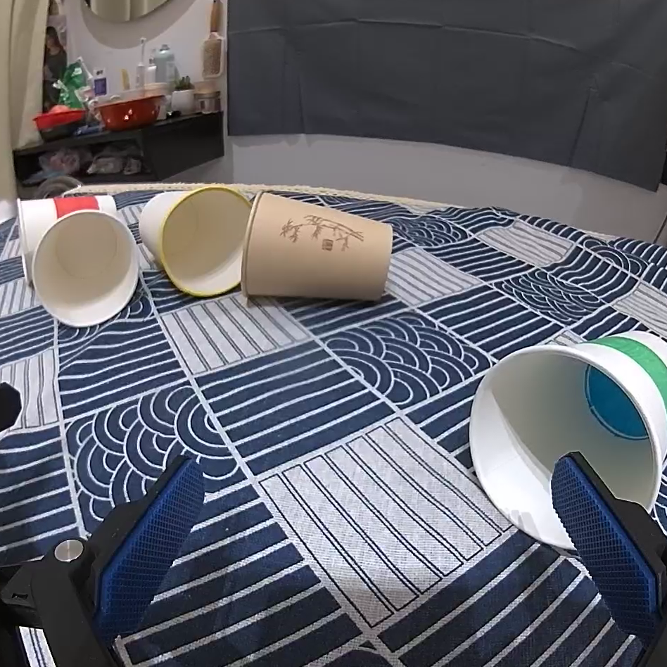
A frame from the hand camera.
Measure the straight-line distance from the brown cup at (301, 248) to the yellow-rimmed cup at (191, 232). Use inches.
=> ~3.1 inches
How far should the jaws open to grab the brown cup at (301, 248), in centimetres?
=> roughly 5.5 centimetres
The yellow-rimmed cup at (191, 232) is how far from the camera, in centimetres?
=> Maybe 25.9 centimetres.
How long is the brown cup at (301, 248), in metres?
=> About 0.085 metres, I think.
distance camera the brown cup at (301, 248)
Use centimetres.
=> That's 24.3 centimetres.
